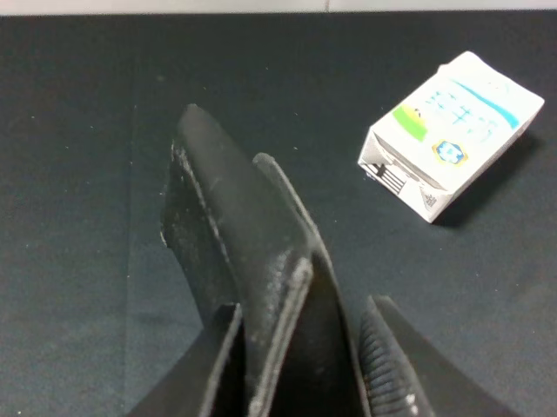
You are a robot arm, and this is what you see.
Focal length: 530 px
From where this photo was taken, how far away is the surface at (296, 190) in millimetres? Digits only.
350
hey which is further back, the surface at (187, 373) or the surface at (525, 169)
surface at (525, 169)
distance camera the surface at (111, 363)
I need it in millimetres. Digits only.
284
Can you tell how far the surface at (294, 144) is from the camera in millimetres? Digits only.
371
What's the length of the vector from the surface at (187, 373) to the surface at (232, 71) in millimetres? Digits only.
351
